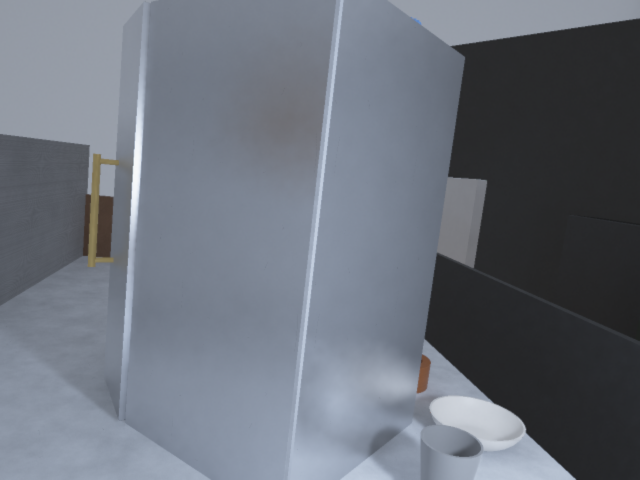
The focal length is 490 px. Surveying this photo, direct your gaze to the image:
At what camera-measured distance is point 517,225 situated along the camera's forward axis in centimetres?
389.2

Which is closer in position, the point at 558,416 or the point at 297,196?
the point at 297,196

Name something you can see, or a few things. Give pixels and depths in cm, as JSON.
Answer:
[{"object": "bowl", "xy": [479, 420], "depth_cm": 79.3}]

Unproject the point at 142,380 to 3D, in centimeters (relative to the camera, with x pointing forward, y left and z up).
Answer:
(65.8, 23.7, -18.7)

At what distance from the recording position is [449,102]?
68.8cm

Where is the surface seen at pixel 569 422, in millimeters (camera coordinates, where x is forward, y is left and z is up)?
(1001, -506, -370)

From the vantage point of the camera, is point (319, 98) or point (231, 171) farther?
point (231, 171)

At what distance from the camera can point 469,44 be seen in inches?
166.12

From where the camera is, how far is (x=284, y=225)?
502 millimetres

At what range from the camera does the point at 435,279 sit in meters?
1.70

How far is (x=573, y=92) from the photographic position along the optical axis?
3.56m

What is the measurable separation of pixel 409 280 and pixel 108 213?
4.386ft

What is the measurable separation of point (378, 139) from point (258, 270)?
7.73 inches

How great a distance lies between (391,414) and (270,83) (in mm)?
483

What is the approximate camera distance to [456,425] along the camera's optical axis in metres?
0.78

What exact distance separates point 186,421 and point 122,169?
0.36 m

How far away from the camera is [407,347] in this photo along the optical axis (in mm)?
714

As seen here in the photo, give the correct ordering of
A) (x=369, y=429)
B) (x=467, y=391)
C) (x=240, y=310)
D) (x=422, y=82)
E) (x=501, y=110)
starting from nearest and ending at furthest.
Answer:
1. (x=240, y=310)
2. (x=422, y=82)
3. (x=369, y=429)
4. (x=467, y=391)
5. (x=501, y=110)
